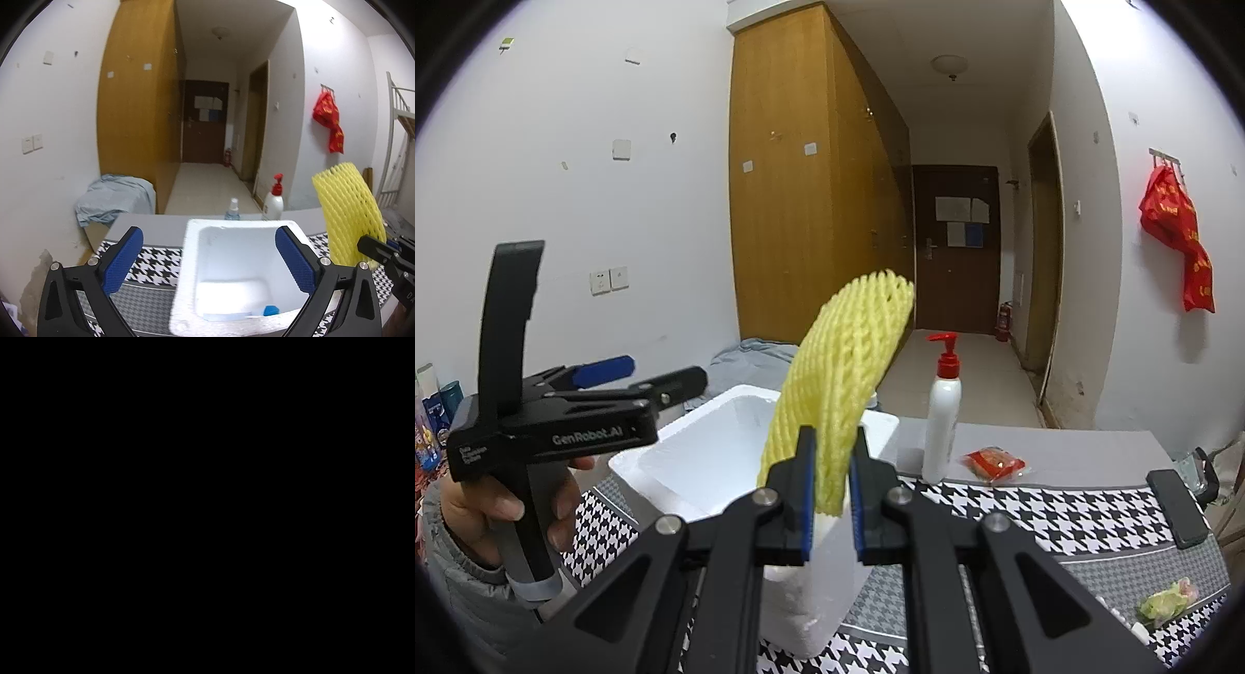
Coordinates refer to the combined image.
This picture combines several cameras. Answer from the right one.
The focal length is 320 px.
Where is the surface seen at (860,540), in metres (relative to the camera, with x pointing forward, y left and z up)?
(0.067, -0.007, -0.045)

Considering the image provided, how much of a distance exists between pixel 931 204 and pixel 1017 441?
11.842 ft

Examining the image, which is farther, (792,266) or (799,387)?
(792,266)

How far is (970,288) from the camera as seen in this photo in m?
3.51

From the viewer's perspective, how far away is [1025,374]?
2428mm

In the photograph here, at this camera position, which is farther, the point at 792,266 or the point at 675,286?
the point at 792,266

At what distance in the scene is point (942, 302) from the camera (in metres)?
3.69

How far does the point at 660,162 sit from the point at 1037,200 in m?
2.67

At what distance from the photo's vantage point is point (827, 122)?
3.908 ft

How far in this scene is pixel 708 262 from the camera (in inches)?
57.04

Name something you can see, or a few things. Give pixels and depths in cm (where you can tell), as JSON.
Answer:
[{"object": "white foam box", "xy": [706, 457], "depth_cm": 27.4}, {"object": "yellow foam net", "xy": [837, 384]}]

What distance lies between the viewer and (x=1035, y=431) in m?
0.47

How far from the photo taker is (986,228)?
125.93 inches

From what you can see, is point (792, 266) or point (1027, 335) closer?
point (792, 266)

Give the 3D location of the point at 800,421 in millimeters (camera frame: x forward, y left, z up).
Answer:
(135, 13, -30)

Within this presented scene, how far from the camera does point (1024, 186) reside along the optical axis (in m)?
2.33

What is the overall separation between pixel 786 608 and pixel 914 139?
4.21 meters

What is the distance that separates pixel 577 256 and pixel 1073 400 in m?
2.31
